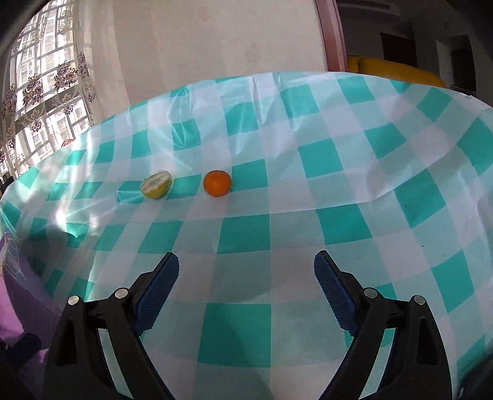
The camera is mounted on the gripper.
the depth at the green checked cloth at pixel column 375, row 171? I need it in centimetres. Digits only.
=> 21.9
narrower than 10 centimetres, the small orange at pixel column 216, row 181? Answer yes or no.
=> yes
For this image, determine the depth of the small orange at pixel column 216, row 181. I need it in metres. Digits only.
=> 0.267
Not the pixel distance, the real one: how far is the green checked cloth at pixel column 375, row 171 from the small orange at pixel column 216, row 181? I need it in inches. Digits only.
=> 9.0
